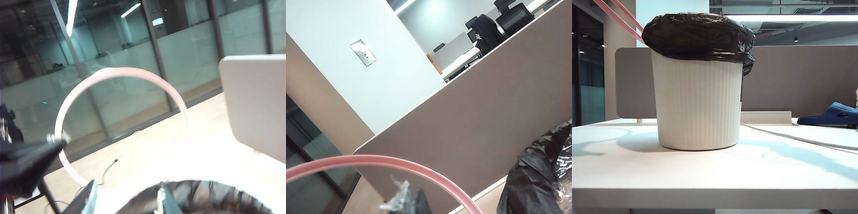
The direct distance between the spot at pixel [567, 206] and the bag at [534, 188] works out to 32 mm.
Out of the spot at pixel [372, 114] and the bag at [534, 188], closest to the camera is the bag at [534, 188].
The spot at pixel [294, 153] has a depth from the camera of 3496 mm.
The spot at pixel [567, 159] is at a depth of 248 mm.
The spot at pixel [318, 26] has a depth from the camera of 1749 mm.
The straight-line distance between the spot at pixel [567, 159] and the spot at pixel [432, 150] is 407 mm.
